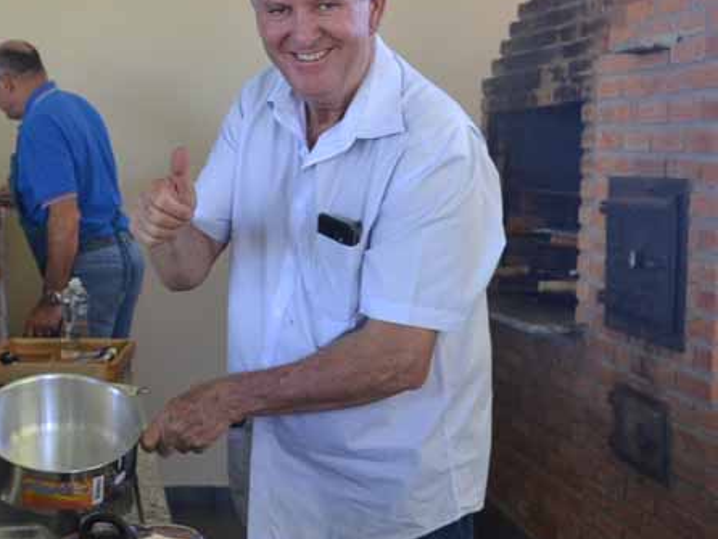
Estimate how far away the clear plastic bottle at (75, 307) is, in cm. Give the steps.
Edges: (73, 277), (75, 339)
Actual span ≈ 16.3 cm
Span in pixels = √((75 - 73)² + (339 - 277)²) = 62 px
Focal length ≈ 1240 px
Depth = focal length × actual span / span in pixels = 1240 × 16.3 / 62 = 326.0 cm
